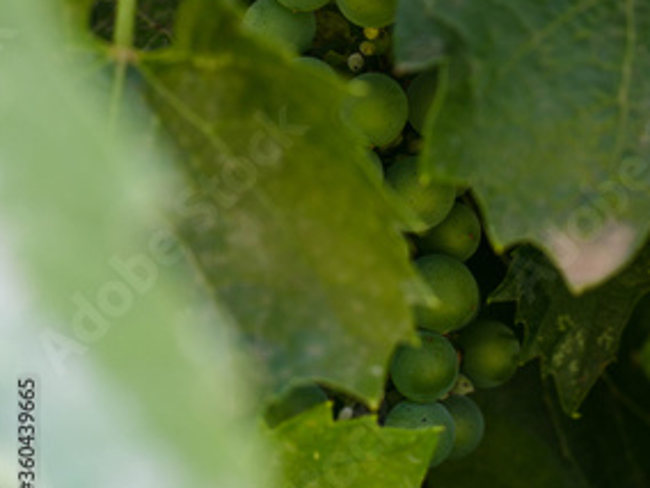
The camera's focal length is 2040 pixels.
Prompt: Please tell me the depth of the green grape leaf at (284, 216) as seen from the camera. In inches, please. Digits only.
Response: 10.0

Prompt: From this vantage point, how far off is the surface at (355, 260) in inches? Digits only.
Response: 9.9

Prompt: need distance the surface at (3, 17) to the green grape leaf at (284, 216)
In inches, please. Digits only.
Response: 1.7

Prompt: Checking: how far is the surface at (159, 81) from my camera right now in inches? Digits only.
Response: 10.3

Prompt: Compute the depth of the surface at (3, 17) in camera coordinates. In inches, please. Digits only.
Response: 10.1

